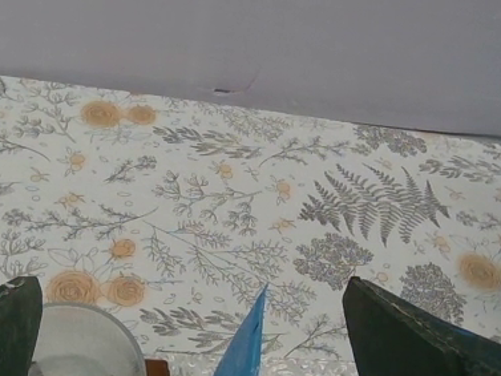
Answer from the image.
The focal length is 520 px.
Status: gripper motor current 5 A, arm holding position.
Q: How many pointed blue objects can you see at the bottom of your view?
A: There is one pointed blue object.
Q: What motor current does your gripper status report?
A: 5 A
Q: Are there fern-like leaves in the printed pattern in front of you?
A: Yes, there are.
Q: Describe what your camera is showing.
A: A pale surface with a grey and orange botanical print lies below a plain grey area, with a round white object, a blue pointed object and two dark gripper fingers near the bottom.
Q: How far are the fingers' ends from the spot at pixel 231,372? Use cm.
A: About 10.4 cm straight-line.
